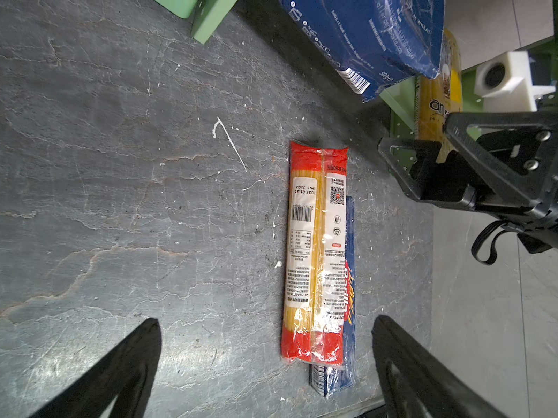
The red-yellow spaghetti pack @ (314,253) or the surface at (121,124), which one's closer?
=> the surface at (121,124)
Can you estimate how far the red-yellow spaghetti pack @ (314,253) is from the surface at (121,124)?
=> 25.9 centimetres
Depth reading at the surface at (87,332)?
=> 18.7 centimetres
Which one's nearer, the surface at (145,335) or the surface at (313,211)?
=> the surface at (145,335)
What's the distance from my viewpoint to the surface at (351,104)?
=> 47.3 centimetres
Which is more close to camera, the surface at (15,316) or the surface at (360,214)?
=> the surface at (15,316)
